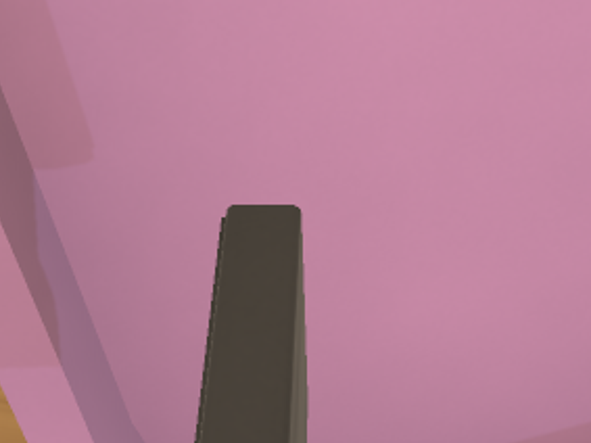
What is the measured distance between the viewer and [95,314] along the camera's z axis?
0.150 meters

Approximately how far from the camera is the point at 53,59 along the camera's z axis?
0.427 feet

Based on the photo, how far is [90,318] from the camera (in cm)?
15.0

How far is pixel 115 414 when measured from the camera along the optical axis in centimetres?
15.0

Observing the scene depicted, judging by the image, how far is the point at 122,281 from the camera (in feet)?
0.484

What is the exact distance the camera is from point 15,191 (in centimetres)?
12.5

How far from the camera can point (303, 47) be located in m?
0.134
